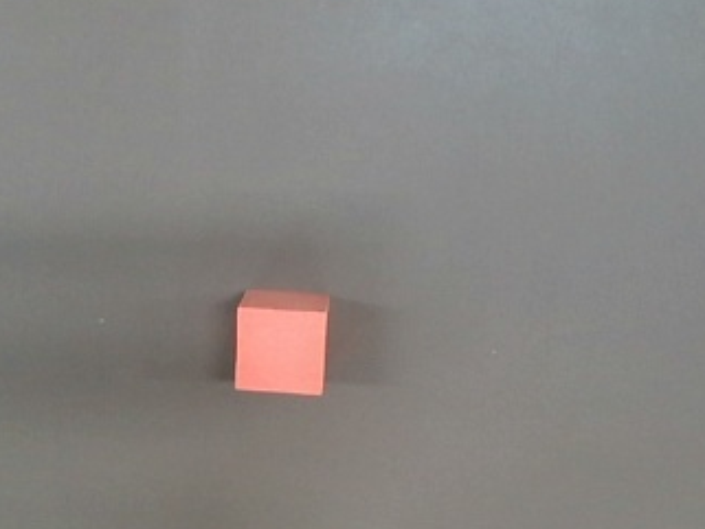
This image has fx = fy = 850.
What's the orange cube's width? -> ~6.8 centimeters.
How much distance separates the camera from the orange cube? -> ~58.8 centimeters.
